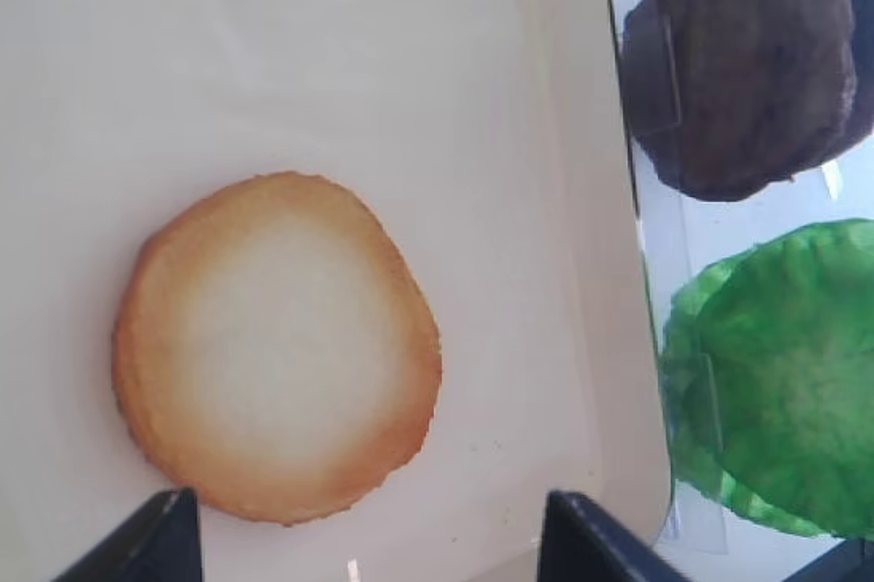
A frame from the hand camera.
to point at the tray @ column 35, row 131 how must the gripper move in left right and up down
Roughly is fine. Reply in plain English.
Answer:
Jog 79 millimeters left and 49 millimeters up.
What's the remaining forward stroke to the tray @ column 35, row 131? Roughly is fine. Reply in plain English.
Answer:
Around 91 millimeters forward.
